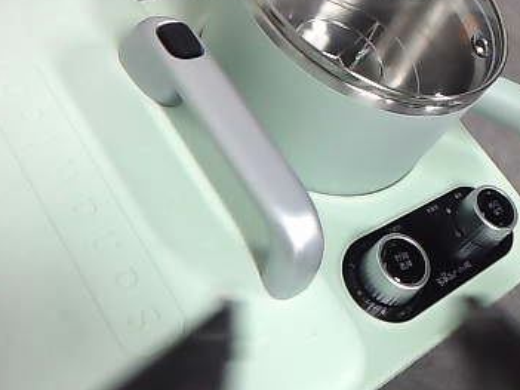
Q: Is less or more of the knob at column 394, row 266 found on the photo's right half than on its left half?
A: more
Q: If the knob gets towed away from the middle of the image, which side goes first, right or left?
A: right
